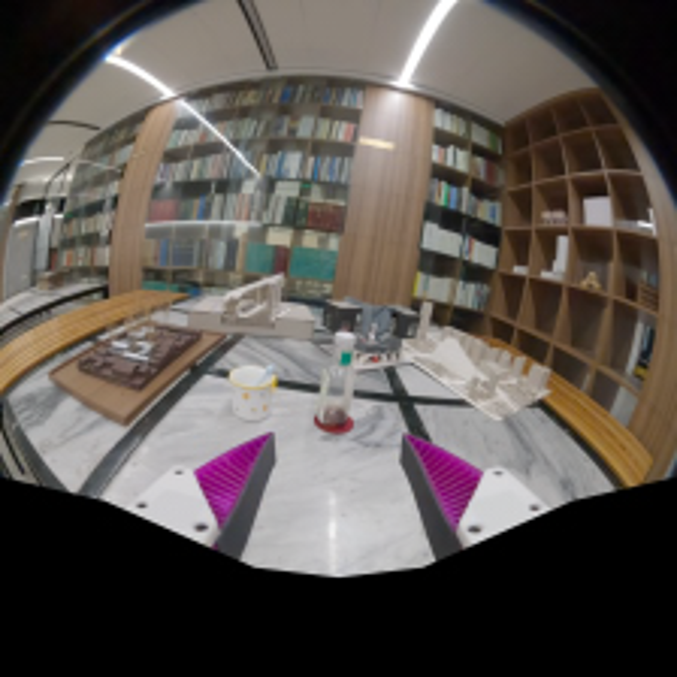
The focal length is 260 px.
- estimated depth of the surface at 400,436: 1.8 feet.
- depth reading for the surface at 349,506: 1.2 feet.
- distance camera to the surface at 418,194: 7.3 feet.
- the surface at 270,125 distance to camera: 6.4 feet.
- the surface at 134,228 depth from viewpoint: 7.1 feet.
